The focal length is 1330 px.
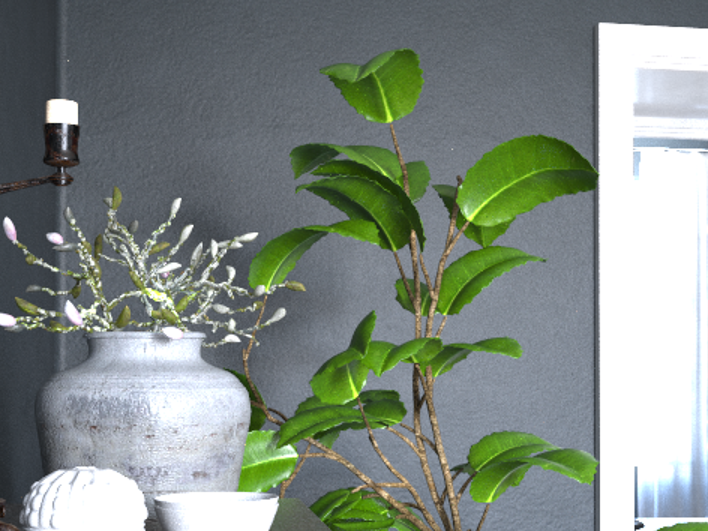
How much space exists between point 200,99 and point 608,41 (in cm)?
106

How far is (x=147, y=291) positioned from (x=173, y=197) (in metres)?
1.80

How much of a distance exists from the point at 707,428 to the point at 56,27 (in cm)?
591

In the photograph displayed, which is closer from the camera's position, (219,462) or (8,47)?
(219,462)

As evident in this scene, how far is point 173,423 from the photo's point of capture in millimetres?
1457

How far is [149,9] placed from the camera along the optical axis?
3.37 m

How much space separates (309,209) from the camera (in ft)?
11.1

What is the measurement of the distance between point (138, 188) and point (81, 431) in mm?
1920

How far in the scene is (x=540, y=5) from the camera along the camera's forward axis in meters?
3.50

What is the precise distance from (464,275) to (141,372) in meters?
0.94

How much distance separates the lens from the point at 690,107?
4294 mm

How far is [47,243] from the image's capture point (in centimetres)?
308

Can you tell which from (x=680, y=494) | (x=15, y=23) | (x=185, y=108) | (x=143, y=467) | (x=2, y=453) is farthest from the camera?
(x=680, y=494)

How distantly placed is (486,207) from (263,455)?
1.86 feet

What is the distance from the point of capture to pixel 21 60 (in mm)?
2596

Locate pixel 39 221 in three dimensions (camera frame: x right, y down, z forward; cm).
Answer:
(-67, -9, 292)

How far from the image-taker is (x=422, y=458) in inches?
91.6

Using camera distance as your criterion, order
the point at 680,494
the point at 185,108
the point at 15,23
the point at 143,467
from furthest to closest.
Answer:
the point at 680,494, the point at 185,108, the point at 15,23, the point at 143,467

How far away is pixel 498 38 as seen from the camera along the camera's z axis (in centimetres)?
348

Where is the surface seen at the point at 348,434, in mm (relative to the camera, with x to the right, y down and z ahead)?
(-13, 426, 3344)

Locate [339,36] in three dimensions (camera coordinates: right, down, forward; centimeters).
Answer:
(-3, -58, 343)

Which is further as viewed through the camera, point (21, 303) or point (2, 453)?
point (2, 453)

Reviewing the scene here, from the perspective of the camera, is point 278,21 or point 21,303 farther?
point 278,21
